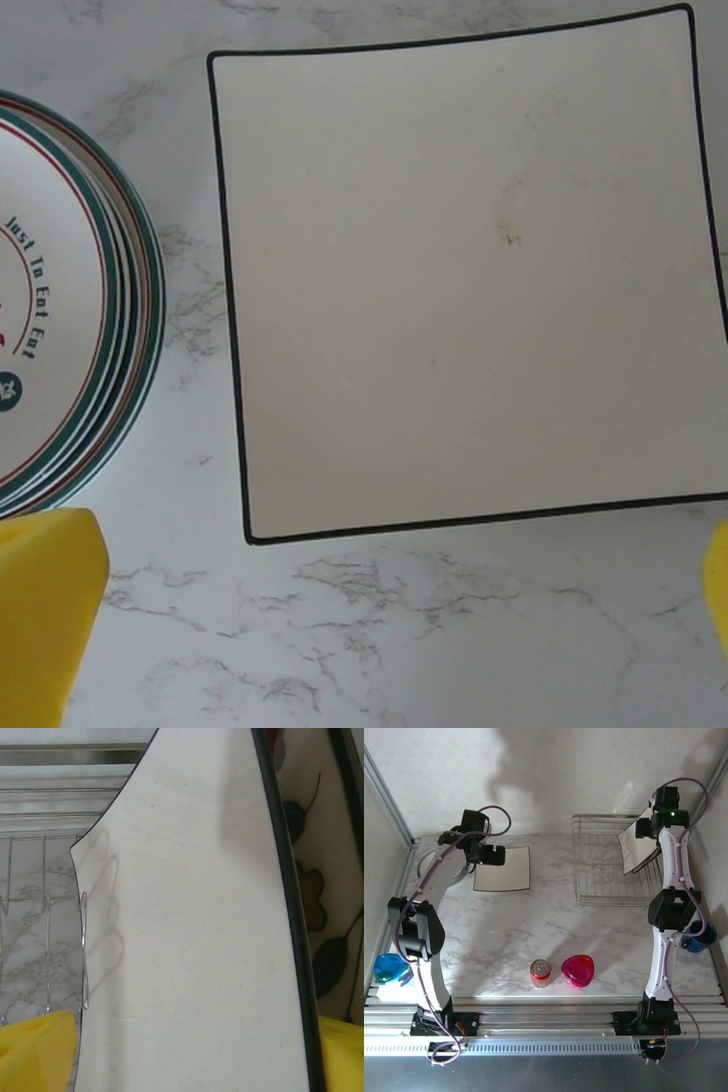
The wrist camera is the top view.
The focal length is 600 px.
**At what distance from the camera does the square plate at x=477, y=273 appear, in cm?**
27.2 centimeters

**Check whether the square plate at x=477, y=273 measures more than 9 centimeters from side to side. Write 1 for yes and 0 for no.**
1

